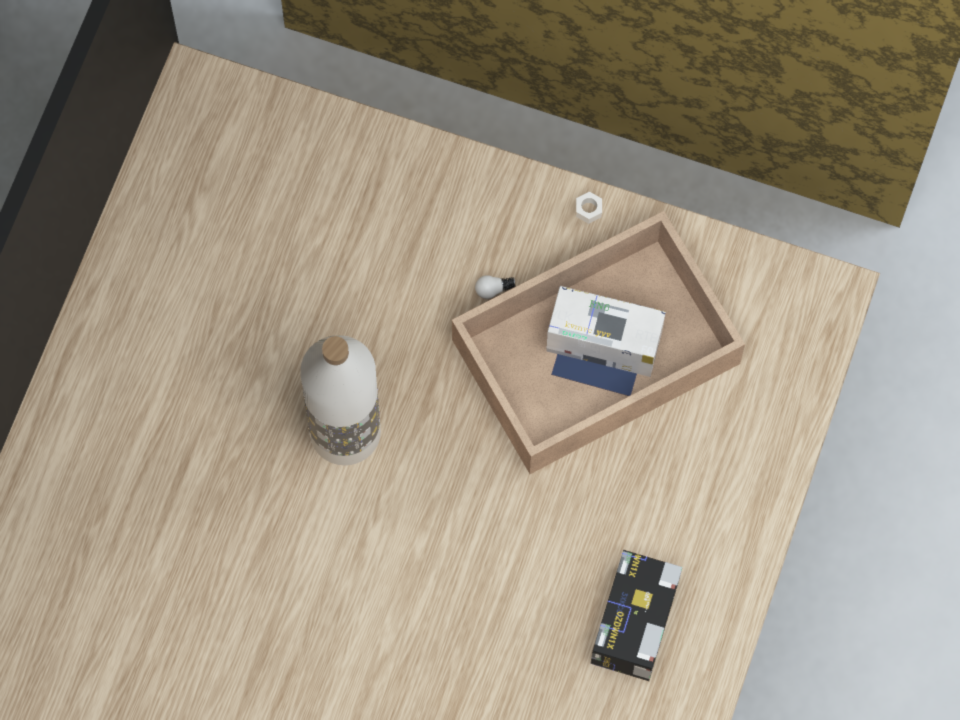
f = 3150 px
How much is the distance from the box at (605, 331) to the bulb at (493, 286)? It's about 0.17 m.
camera to the bulb at (493, 286) distance pls About 3.94 m.
need distance the point at (136, 601) to the bottle at (341, 399) The distance is about 0.39 m.
Quick one: depth of the point at (314, 371)? That's 3.65 m.
Depth reading at the nut at (588, 199)? About 3.99 m.
I'm wondering how far the point at (314, 371) is from the nut at (588, 199). 0.52 m
Depth of the box at (605, 331) from the viewer? Depth: 3.86 m.
In this picture, how far from the camera is the point at (136, 601)? The point at (136, 601) sits about 3.83 m away.
